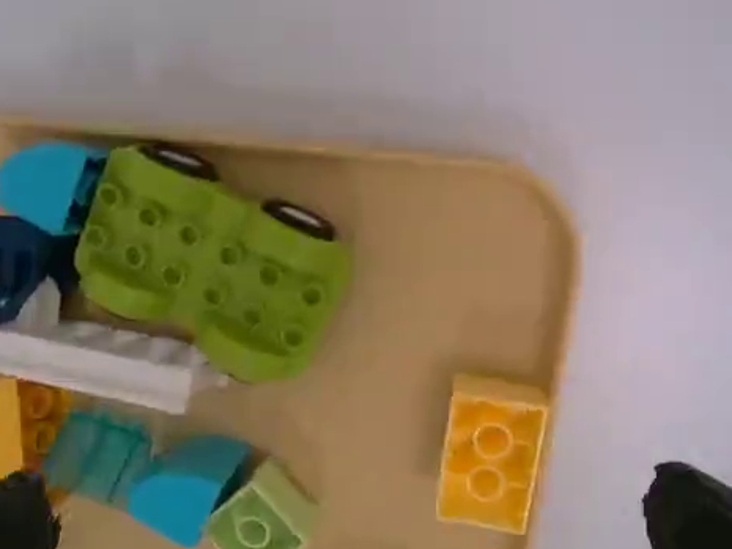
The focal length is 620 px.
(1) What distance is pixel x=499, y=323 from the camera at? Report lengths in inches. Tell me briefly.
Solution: 8.9in from the camera.
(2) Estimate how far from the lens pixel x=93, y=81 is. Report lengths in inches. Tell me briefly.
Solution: 9.3in or so.
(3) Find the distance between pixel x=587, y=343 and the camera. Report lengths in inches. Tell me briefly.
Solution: Somewhere near 8.9in.
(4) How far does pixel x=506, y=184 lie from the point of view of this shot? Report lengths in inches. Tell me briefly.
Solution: It's about 8.4in away.
